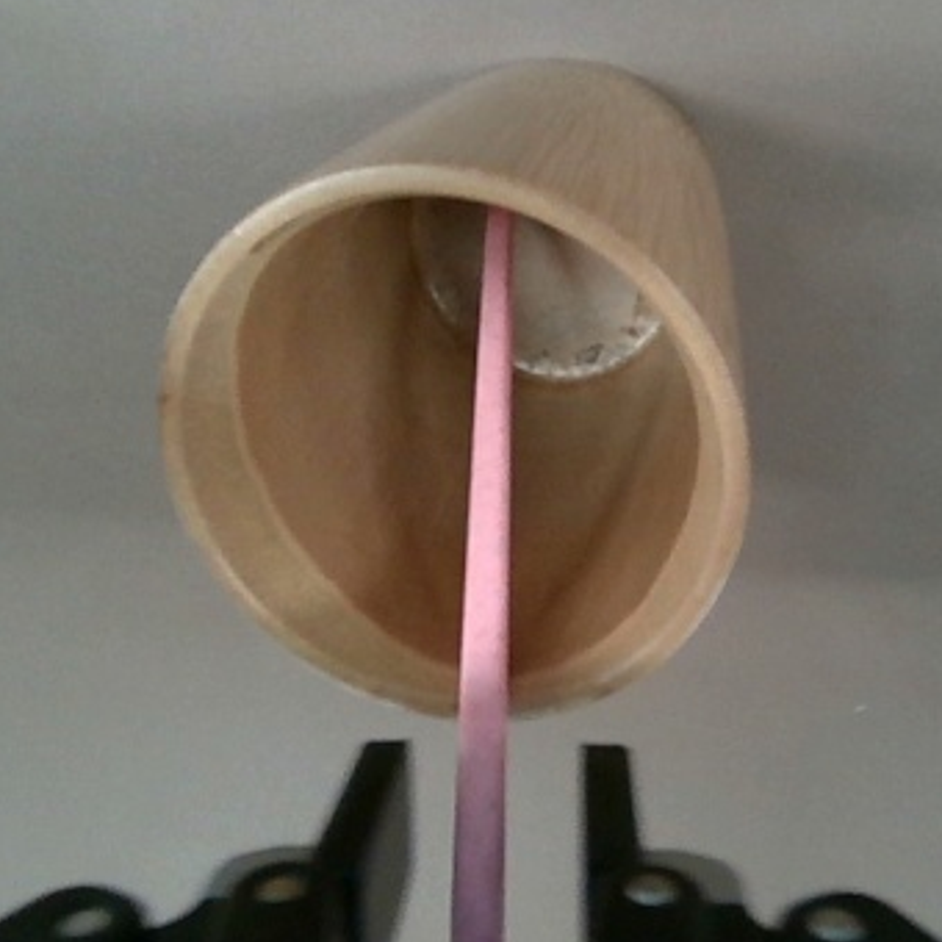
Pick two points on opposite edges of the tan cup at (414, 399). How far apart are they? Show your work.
True span ≈ 7.5 cm
Edges: (165, 424), (735, 367)
Span in the image = √((735 − 165)² + (424 − 367)²) = 573 px
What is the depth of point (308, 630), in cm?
15.8
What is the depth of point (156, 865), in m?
0.36
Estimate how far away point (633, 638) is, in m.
0.16
